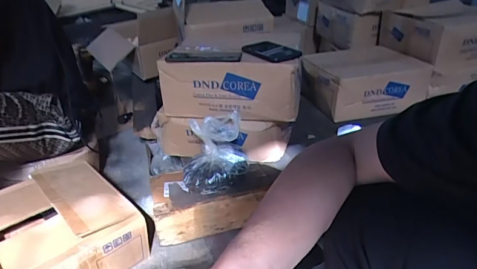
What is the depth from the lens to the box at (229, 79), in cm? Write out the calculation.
Edge pixels: (160, 81), (299, 87)
Physical size across the view: about 33.3 cm
Size in the image = sqrt((299 - 160)^2 + (87 - 81)^2) = 139 px
Focal length: about 350 px
Distance = focal length * physical size / size in the image = 350 * 33.3 / 139 = 83.8 cm
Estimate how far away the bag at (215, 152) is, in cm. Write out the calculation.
Edge pixels: (215, 116), (215, 193)
Physical size across the view: about 17.0 cm
Size in the image = 193 - 116 = 77 px
Distance = focal length * physical size / size in the image = 350 * 17.0 / 77 = 77.3 cm
